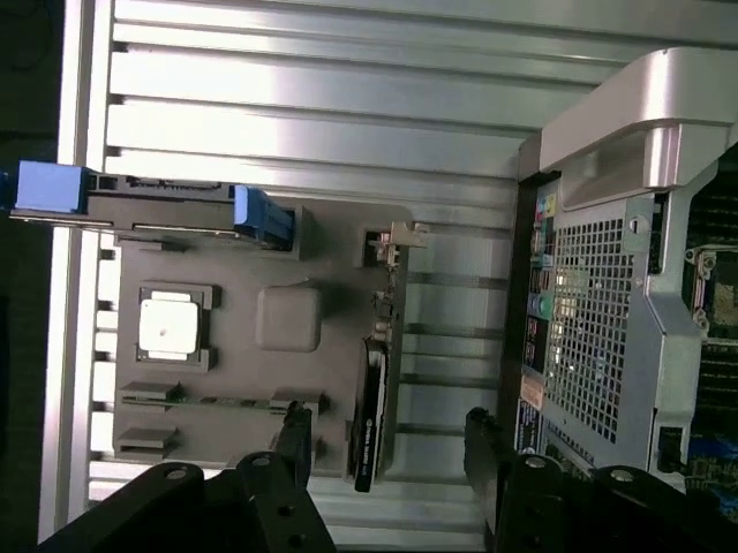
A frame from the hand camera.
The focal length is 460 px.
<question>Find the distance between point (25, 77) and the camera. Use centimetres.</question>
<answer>120.8 centimetres</answer>
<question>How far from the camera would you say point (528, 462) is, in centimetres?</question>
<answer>10.3 centimetres</answer>
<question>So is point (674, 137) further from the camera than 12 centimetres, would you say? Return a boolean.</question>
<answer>true</answer>
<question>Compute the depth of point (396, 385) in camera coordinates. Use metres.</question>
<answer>0.346 metres</answer>
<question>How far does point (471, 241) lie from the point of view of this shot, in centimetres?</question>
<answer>35.6 centimetres</answer>
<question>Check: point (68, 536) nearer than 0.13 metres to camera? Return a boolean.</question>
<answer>true</answer>
